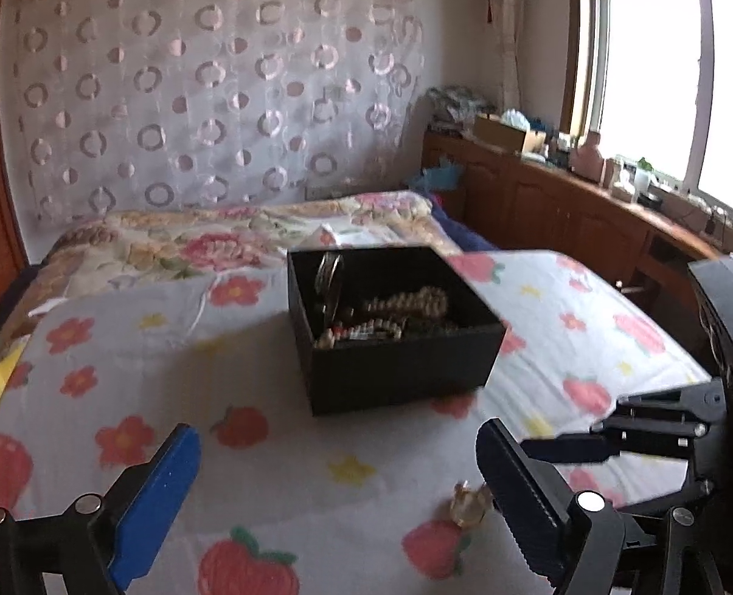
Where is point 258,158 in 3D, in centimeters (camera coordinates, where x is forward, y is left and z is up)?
(189.1, 57.8, 76.7)

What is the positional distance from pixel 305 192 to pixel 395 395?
2.029m

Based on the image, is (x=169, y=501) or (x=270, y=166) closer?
(x=169, y=501)

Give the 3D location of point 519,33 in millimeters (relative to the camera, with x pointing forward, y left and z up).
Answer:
(1677, -934, 1580)

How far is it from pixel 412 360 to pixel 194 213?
1267mm

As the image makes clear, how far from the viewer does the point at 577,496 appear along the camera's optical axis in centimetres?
6.7

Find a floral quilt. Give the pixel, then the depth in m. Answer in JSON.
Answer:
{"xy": [219, 245], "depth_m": 1.049}

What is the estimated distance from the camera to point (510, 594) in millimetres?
133

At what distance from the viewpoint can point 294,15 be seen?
1.528 m

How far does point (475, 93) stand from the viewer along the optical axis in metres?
2.107

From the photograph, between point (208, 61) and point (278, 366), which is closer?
point (278, 366)

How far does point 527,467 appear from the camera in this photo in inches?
3.17

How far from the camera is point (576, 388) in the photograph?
269mm

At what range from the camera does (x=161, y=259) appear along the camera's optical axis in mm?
929

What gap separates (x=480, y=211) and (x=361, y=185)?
2.384 feet

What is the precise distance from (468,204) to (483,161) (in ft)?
0.866

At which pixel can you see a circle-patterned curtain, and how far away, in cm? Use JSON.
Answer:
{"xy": [219, 81], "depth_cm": 157.6}

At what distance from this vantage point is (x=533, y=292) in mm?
399

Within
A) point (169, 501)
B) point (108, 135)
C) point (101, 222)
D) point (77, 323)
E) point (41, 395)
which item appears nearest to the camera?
point (169, 501)
